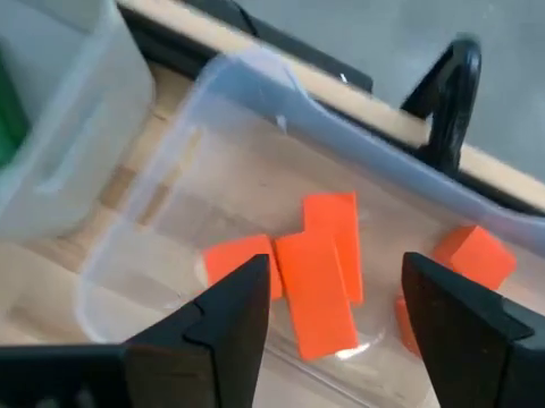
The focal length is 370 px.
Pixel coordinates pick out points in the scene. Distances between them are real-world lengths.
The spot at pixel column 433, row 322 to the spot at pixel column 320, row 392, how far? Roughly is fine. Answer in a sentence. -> From the spot at pixel column 433, row 322 to the spot at pixel column 320, row 392 it is 6 inches.
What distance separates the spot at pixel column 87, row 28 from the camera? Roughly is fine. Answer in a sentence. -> Looking through the camera, the spot at pixel column 87, row 28 is about 10 inches away.
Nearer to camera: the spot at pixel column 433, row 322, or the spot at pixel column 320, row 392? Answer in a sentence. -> Of the spot at pixel column 320, row 392 and the spot at pixel column 433, row 322, the one nearer the lens is the spot at pixel column 433, row 322.
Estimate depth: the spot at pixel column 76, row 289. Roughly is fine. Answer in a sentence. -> The estimated depth of the spot at pixel column 76, row 289 from the camera is 9 inches.
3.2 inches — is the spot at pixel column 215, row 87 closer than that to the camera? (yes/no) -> no
